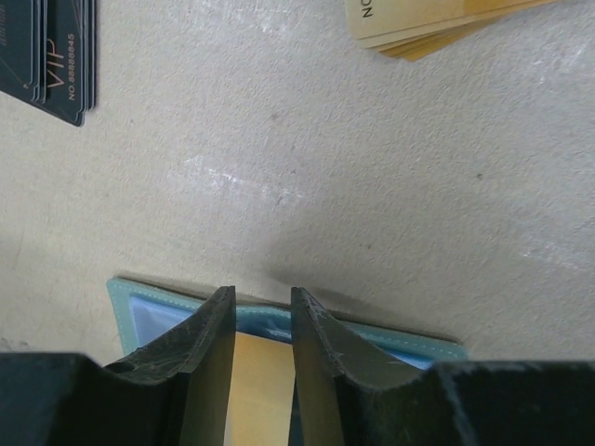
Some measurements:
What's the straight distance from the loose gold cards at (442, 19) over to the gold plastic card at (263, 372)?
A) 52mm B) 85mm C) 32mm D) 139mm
D) 139mm
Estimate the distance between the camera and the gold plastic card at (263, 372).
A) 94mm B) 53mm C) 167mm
C) 167mm
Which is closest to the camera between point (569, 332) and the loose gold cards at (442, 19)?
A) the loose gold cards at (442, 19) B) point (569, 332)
A) the loose gold cards at (442, 19)
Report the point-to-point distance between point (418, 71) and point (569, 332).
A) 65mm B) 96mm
B) 96mm
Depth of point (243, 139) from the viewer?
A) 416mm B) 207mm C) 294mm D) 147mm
D) 147mm
